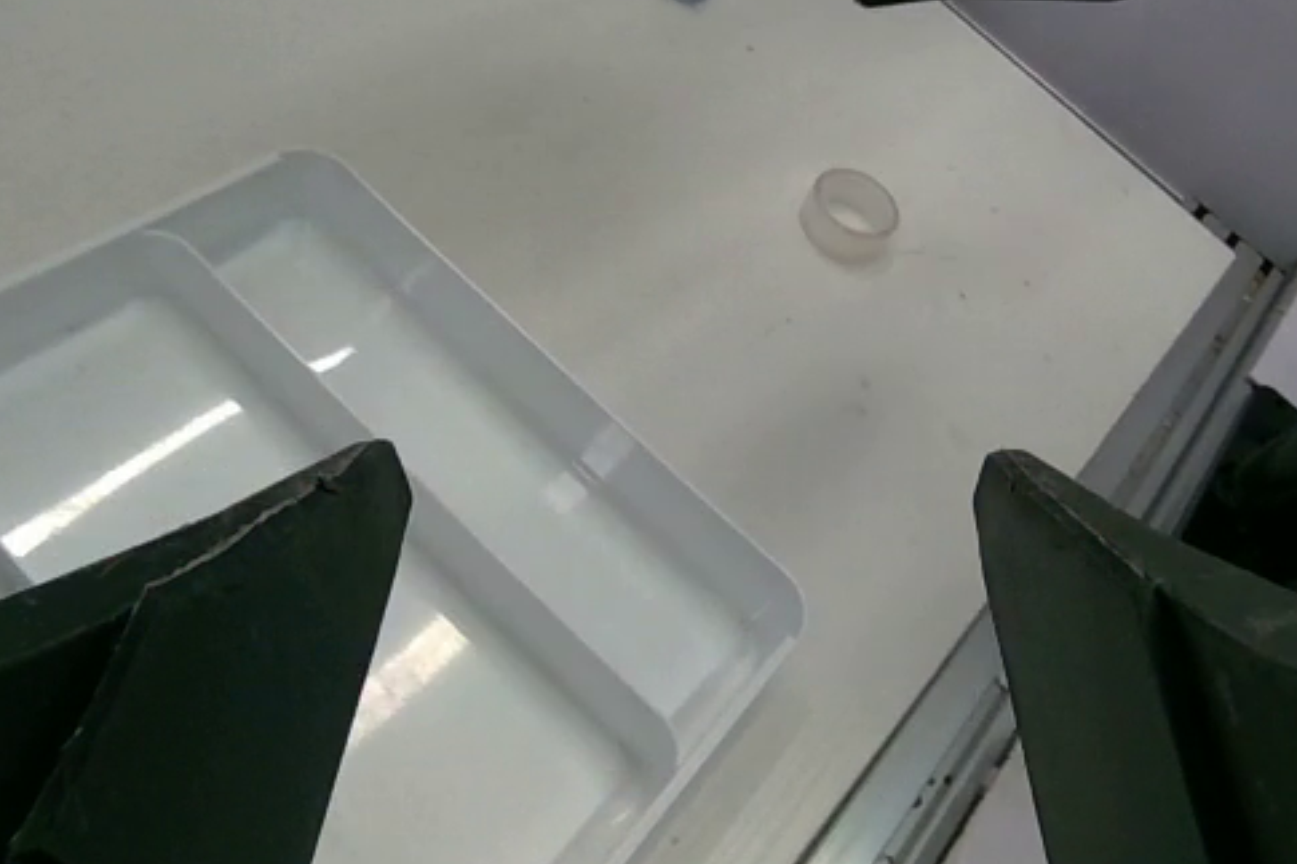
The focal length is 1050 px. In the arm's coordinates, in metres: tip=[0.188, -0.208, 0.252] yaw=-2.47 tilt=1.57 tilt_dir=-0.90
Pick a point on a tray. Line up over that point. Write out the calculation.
Tray: at (578, 629)
Spot straight below the gripper: (421, 857)
Gap right in the picture ~ 0.042 m
Gap up in the picture ~ 0.080 m
Picture right, in the arm's axes = (cos(yaw), sin(yaw)) = (cos(-2.47), sin(-2.47)) = (-0.783, -0.622)
Picture up, in the arm's axes = (-sin(yaw), cos(yaw)) = (0.622, -0.783)
Move = gap right * picture right + gap up * picture up = 0.042 * (-0.783, -0.622) + 0.080 * (0.622, -0.783) = (0.017, -0.089) m
Target = tip + move = (0.188, -0.208) + (0.017, -0.089) = (0.205, -0.297) m
Distance to move = sqrt(0.017**2 + (-0.089)**2) = 0.091 m
Lined up to begin with (within 0.02 m)? 0.091 >= 0.02, so no
